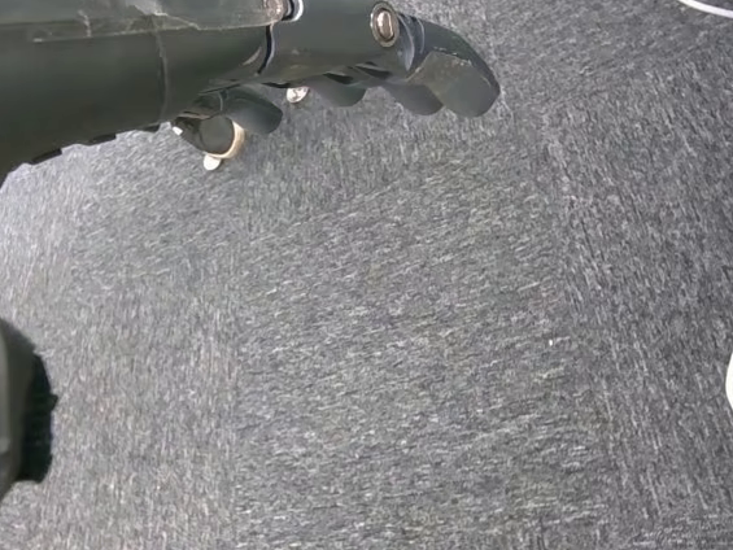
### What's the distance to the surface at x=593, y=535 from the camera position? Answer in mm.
520 mm or so.

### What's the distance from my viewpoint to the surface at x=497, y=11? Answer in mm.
Roughly 831 mm from the viewpoint.

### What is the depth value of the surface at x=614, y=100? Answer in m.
The camera is 0.687 m from the surface at x=614, y=100.

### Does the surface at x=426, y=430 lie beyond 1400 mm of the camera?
No.

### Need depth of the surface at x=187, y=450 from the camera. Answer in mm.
Depth: 807 mm.

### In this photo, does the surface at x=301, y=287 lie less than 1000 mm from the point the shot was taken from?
Yes.

